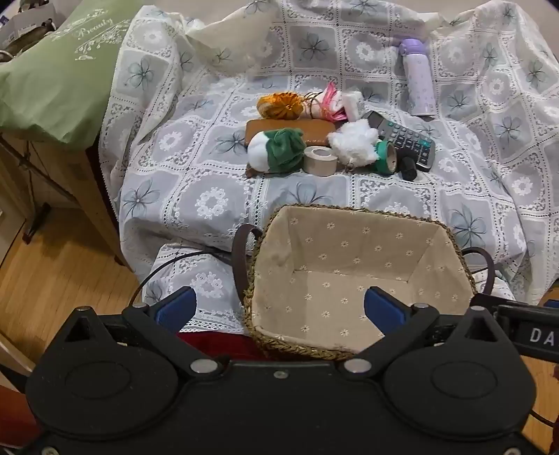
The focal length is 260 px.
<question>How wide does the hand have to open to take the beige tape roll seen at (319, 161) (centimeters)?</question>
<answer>4.6 cm.</answer>
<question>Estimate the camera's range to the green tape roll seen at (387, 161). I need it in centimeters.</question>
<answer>33.7 cm.</answer>
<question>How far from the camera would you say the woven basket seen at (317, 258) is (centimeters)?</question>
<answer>34.9 cm.</answer>
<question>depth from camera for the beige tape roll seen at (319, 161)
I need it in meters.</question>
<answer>0.337 m.</answer>
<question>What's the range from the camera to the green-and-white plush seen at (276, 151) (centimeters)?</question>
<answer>32.3 cm.</answer>
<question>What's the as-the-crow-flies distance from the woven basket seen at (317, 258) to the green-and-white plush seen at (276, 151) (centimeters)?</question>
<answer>15.1 cm.</answer>
